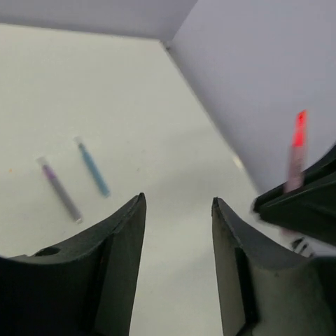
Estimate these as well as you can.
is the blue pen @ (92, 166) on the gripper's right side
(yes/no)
No
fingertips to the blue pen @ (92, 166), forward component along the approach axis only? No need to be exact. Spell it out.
Twenty-two centimetres
